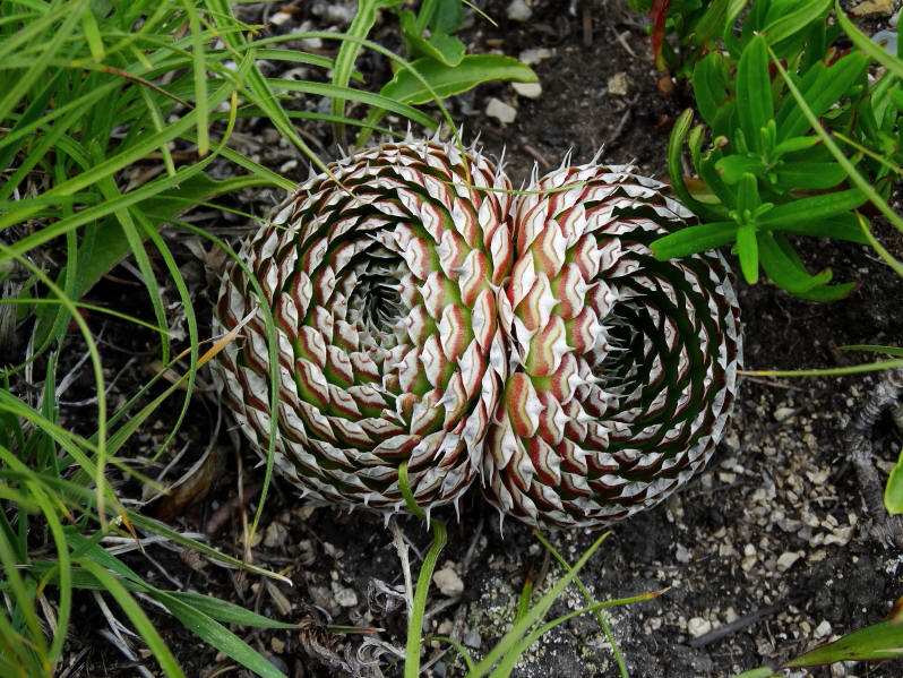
**Judging by the image, how wide do you think the dry stick at (404, 564) is? Give it in mm. Roughly is fine.**
2 mm.

**Give me the direct distance from the dry stick at (404, 564) to the spiral leaf arrangement at (481, 340). Give it in mm. Roughly is fine.**
59 mm.

**Next: overall length of the dry stick at (404, 564). Give it in mm. Roughly is fine.**
24 mm.

**Quick one: depth of the dry stick at (404, 564)? Give it in mm. Roughly is fine.**
317 mm.

